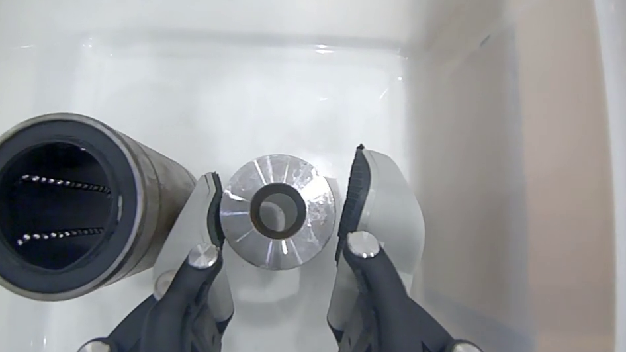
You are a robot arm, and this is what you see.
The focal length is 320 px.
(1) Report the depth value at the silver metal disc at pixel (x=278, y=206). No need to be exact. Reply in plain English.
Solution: Roughly 11 centimeters.
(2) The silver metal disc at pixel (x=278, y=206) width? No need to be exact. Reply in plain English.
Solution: 4 centimeters or so.
